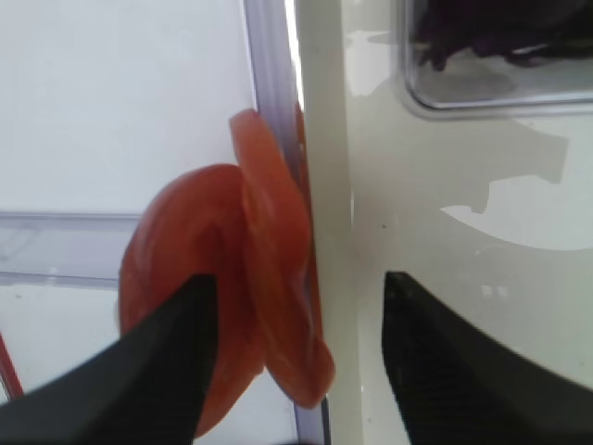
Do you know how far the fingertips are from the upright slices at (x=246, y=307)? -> Around 1.1 in to the upright slices at (x=246, y=307).
